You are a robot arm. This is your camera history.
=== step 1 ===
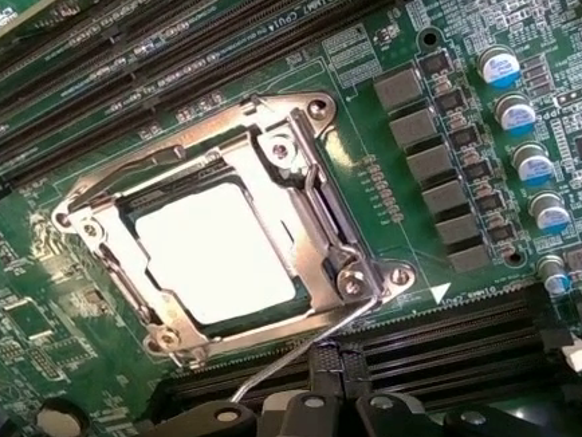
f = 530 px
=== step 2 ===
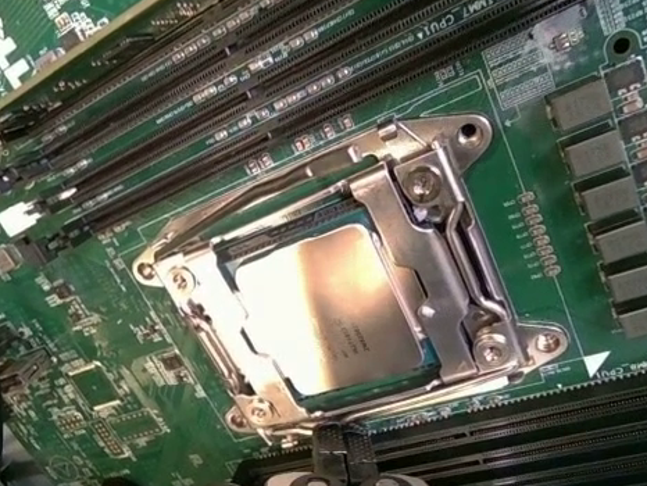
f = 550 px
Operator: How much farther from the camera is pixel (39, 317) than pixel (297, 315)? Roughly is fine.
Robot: 3cm more distance.
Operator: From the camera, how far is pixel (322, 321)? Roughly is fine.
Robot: It's roughly 14cm from the lens.
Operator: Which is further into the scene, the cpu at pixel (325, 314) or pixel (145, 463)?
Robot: Pixel (145, 463) is deeper.
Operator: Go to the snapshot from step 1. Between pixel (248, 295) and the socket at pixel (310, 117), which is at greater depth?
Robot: Pixel (248, 295), I'd say.
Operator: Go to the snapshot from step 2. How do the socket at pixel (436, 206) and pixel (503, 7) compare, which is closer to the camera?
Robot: That's pixel (503, 7).
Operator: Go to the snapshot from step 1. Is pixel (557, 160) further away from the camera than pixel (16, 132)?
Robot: nope
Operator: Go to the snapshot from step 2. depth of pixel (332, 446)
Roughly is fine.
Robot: It's 13cm away.
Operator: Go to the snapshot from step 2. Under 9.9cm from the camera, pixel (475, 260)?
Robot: nope
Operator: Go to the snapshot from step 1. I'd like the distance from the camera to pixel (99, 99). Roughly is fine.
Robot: Pixel (99, 99) sits about 15cm away.
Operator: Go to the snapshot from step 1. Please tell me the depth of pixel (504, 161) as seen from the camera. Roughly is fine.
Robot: Close to 14cm.
